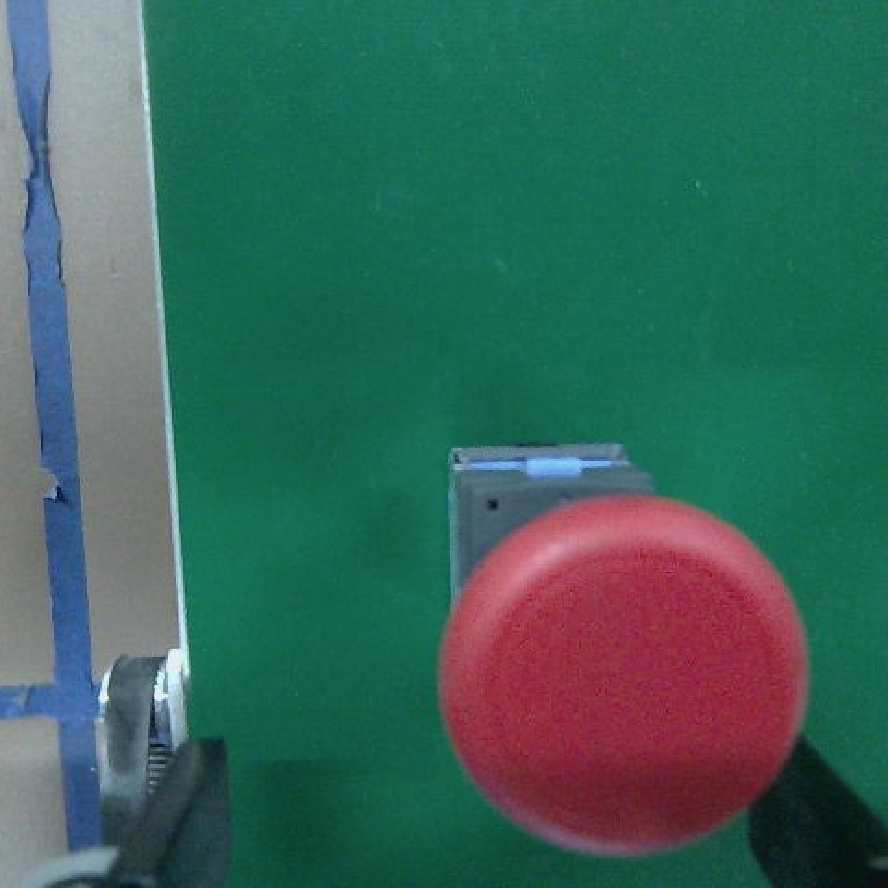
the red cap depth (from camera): 10.0 cm
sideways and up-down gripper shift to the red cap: 1.2 cm right / 3.7 cm up
